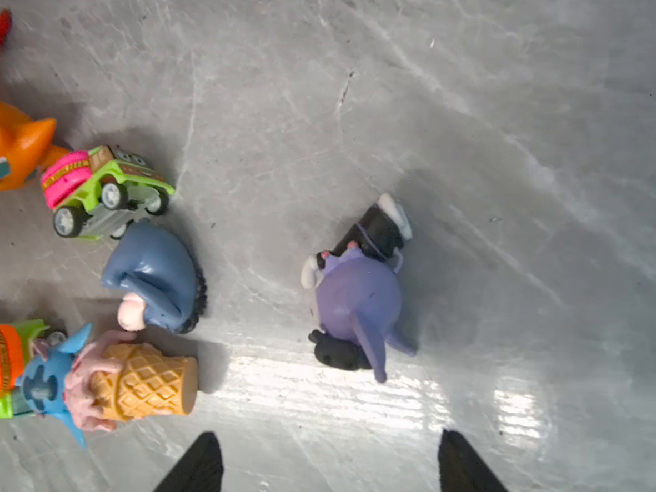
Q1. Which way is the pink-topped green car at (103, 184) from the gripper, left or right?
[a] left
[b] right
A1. a

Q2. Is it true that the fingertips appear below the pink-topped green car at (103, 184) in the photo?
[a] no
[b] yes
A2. b

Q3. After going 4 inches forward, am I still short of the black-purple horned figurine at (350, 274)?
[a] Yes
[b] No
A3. b

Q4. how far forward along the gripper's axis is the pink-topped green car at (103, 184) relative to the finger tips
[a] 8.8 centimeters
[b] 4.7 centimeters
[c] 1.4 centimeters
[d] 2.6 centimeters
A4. a

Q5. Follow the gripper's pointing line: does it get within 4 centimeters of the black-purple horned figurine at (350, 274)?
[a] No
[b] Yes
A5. b

